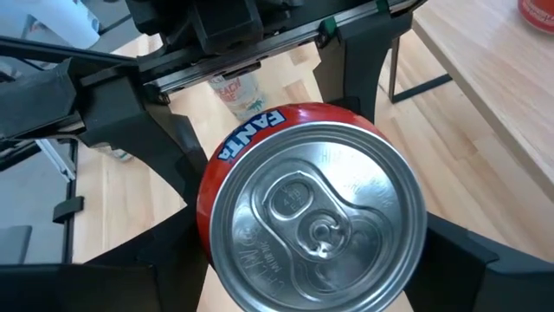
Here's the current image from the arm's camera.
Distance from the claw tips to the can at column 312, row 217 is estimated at 3.7 cm.
